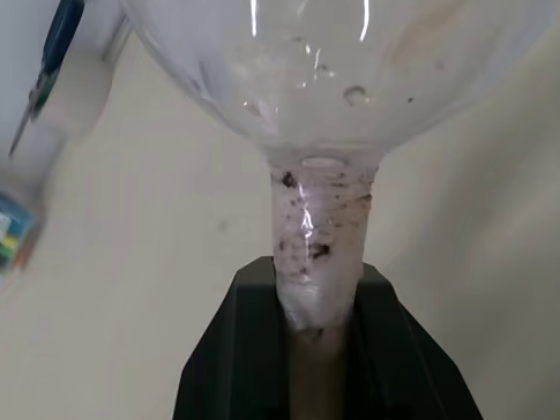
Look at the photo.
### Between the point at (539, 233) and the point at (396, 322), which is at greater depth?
The point at (539, 233)

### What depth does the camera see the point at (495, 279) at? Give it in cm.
11.5 cm

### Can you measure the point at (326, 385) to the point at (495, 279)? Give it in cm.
6.4 cm

